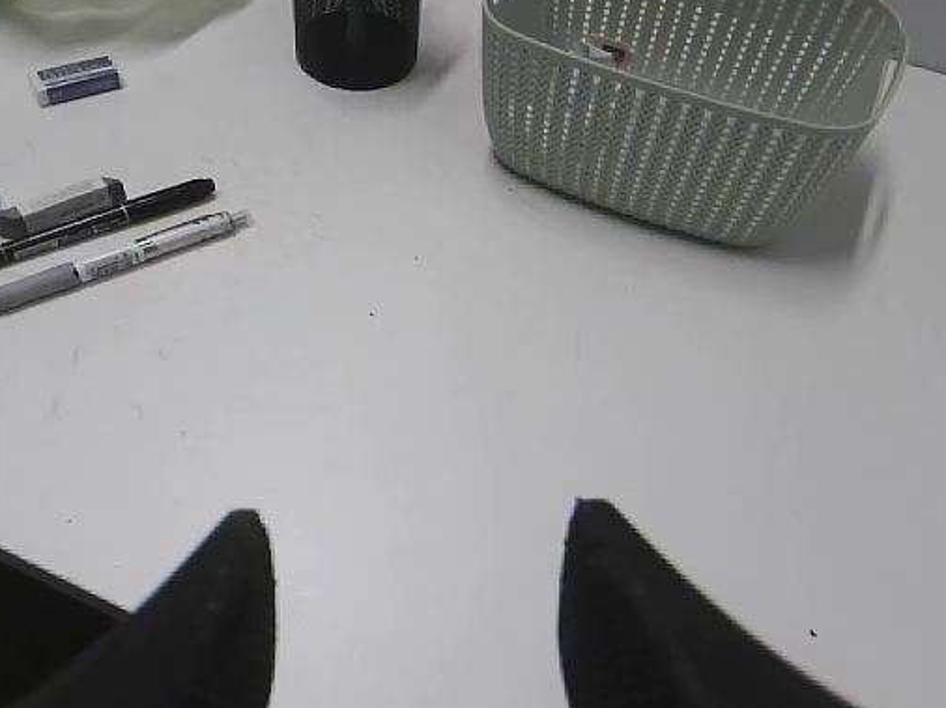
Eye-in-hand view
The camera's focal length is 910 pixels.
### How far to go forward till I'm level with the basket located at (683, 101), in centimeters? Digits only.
34.3

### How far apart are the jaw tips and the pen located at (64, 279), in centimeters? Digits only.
37.4

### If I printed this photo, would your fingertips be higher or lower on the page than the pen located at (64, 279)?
lower

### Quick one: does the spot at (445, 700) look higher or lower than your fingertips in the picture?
lower

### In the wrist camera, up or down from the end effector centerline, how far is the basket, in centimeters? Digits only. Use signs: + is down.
-1.6

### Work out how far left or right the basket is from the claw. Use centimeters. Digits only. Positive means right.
+12.8

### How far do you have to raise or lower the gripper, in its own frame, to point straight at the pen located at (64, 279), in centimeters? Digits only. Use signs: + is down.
+6.3

